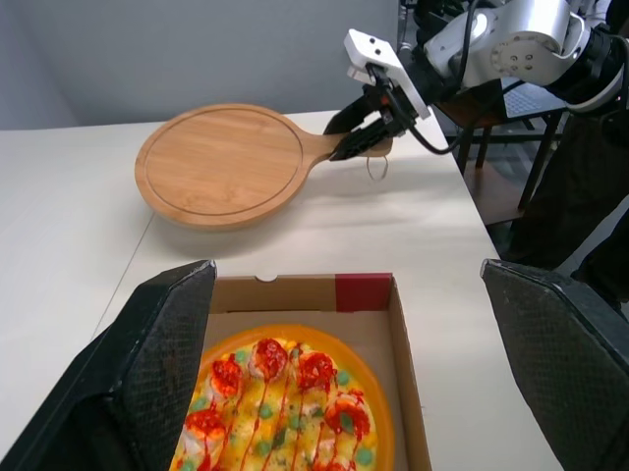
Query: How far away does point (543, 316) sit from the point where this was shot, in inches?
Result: Somewhere near 3.0 in.
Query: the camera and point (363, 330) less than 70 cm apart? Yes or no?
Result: Yes.
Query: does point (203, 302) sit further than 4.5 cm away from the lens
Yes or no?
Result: Yes.
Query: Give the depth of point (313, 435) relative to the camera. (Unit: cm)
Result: Approximately 25.7 cm.
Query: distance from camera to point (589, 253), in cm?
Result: Roughly 112.3 cm from the viewpoint.
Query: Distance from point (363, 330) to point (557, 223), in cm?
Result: About 83.4 cm apart.
